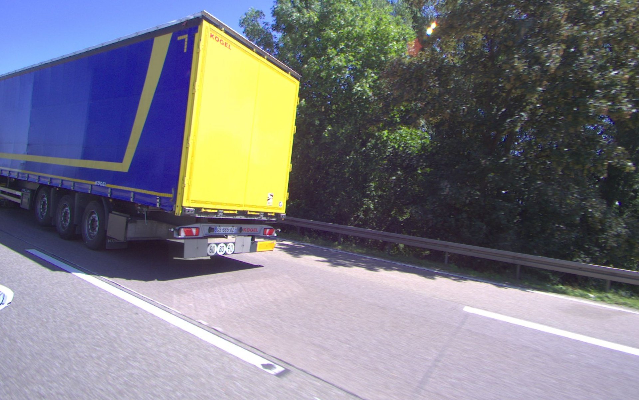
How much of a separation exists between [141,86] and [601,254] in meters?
13.1

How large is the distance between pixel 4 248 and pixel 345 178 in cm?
1095

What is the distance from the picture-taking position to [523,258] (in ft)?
30.2

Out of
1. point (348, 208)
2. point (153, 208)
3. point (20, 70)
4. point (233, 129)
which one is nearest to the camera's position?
point (233, 129)

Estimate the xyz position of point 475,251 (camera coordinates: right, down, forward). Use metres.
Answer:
(4.66, 1.22, 9.92)

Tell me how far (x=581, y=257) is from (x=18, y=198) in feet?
56.2

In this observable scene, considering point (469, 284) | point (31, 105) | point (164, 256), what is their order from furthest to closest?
point (31, 105) > point (469, 284) > point (164, 256)

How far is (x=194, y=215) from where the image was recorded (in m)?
5.18

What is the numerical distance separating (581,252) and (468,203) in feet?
12.1

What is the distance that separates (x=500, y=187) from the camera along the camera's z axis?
12151 millimetres

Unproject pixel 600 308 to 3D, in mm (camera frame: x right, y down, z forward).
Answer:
(5953, 2036, 6981)

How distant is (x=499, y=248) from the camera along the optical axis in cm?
1031

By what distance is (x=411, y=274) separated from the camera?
8.25m

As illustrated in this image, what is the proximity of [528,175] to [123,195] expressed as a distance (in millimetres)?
11164

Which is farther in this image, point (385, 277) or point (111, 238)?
point (385, 277)

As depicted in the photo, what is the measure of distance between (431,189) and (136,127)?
957 centimetres

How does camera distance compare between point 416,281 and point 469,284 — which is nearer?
point 416,281

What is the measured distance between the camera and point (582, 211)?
31.4ft

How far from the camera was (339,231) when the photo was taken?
12.3m

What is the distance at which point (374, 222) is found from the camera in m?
14.8

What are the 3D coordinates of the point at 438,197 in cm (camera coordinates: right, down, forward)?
(402, -37, 1127)

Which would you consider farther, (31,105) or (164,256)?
(31,105)

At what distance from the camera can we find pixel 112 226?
6.27 m
